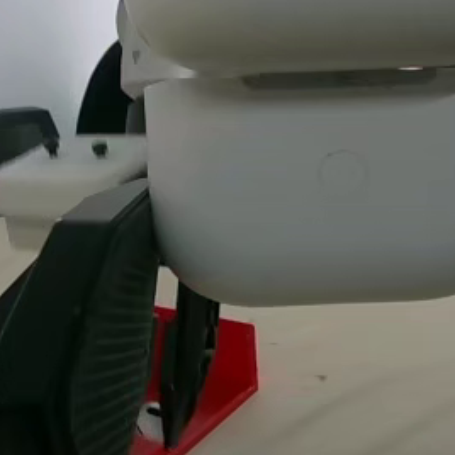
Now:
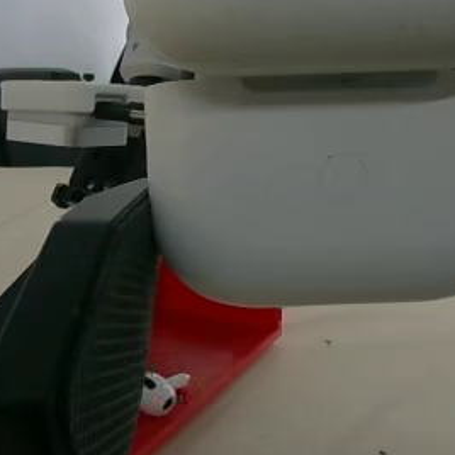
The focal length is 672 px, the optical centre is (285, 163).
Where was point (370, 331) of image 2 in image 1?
[361, 359]
